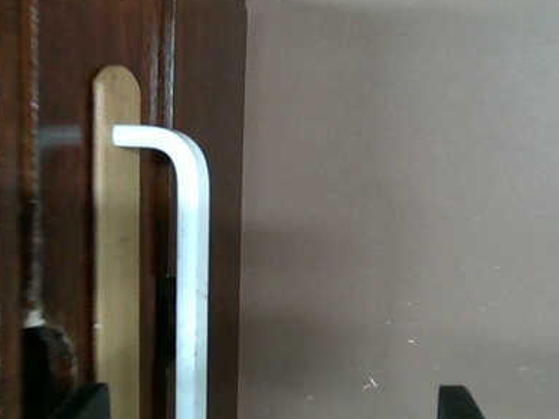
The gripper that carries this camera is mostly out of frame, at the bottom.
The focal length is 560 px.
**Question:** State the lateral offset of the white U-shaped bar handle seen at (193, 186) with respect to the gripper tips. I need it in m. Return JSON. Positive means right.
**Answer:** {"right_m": -0.028}

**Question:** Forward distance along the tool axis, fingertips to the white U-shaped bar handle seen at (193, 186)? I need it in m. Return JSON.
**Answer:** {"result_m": 0.030}

